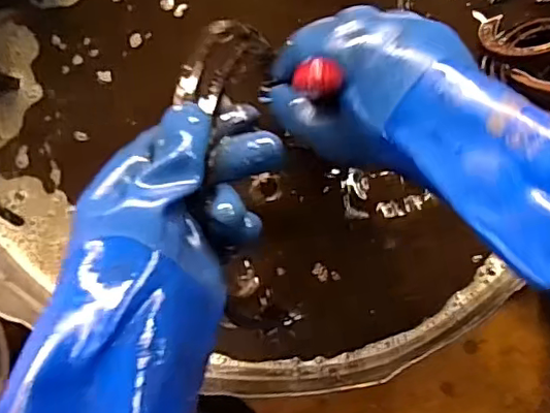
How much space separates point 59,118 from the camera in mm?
523

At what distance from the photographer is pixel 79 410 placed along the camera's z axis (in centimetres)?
28.6

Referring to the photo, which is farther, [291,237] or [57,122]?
[57,122]

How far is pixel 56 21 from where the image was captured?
537 mm

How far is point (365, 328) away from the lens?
0.459 metres

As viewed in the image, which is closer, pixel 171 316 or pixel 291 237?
pixel 171 316

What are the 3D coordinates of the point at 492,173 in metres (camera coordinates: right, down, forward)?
(0.102, -0.015, 0.269)

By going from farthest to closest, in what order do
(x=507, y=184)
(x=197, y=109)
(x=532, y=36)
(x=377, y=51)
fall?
(x=532, y=36) → (x=197, y=109) → (x=377, y=51) → (x=507, y=184)

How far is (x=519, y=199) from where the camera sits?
26.0cm

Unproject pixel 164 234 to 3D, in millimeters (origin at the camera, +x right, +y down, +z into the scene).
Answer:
(-51, 13, 313)

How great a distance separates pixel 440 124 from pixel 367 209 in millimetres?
179

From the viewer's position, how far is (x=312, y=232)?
46.9cm

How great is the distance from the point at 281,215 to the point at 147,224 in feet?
0.569

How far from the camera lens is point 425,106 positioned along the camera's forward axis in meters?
0.291

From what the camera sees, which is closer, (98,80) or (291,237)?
(291,237)

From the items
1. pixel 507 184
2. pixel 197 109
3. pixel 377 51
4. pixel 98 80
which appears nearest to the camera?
pixel 507 184

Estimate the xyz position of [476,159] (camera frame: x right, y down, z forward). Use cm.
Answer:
(9.6, -2.2, 27.5)

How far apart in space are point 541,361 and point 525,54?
16.88 inches

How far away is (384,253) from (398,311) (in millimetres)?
45

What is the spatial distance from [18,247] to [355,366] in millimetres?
274

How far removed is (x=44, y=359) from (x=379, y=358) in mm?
244

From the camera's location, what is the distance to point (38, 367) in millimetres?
279

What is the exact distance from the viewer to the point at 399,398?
73.4cm
